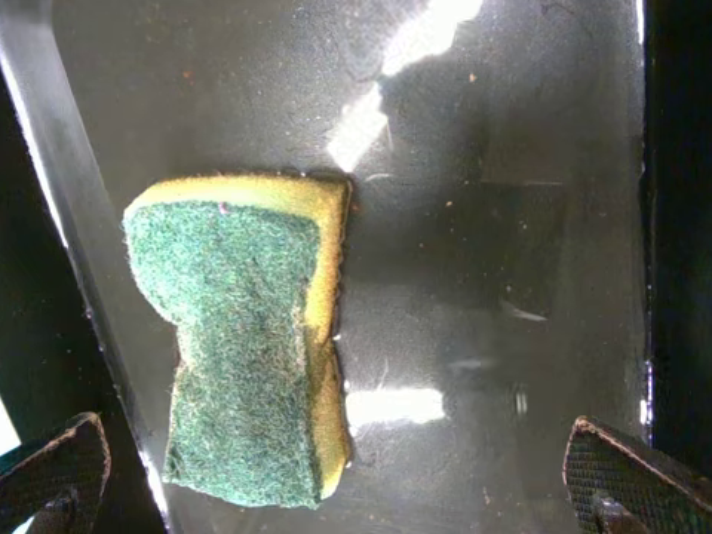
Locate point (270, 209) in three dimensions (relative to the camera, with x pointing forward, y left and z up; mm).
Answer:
(117, 21, 14)

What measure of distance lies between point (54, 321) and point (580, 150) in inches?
6.30

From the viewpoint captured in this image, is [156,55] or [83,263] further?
[83,263]

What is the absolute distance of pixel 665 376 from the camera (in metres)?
0.132

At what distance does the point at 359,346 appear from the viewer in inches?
5.93

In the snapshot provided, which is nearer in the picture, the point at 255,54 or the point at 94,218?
the point at 255,54

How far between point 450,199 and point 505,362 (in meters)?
0.052

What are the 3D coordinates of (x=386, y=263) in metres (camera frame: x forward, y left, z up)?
(0.140, -0.009, 0.001)

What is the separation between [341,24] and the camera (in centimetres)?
12.1

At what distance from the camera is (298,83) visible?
12.7cm

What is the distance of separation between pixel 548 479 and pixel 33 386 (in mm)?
162

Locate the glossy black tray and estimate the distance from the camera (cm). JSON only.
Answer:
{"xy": [487, 223], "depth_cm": 13.3}

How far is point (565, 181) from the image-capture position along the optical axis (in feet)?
0.415

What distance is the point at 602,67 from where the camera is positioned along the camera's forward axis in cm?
11.7

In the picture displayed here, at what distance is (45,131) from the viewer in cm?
14.0

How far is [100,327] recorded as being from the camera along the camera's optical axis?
160 mm

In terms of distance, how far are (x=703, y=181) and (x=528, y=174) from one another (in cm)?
3.7

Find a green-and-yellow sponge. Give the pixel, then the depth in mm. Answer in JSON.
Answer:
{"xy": [251, 356], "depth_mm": 127}
